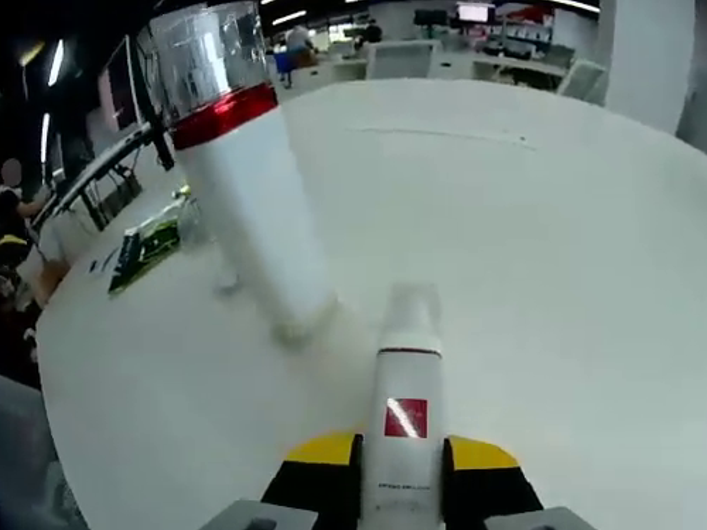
The estimated depth of the red label located at [405, 419] from the camera is 96 millimeters.
The real-world distance between the spot at [412, 421] and the red label located at [405, 419] is approximately 3 millimeters.
The image puts the spot at [456, 222] at a depth of 227 millimeters.
Judging by eye, the spot at [412, 421] is 95 millimeters from the camera.
The additional distance from the camera to the spot at [282, 448], beyond the spot at [242, 110], is 35 millimeters.
Judging by eye, the spot at [612, 351] is 118 millimeters from the camera.
The z-distance from the camera to the spot at [573, 352] is 126 millimeters.
The z-distance from the camera to the spot at [178, 417] is 147 millimeters.
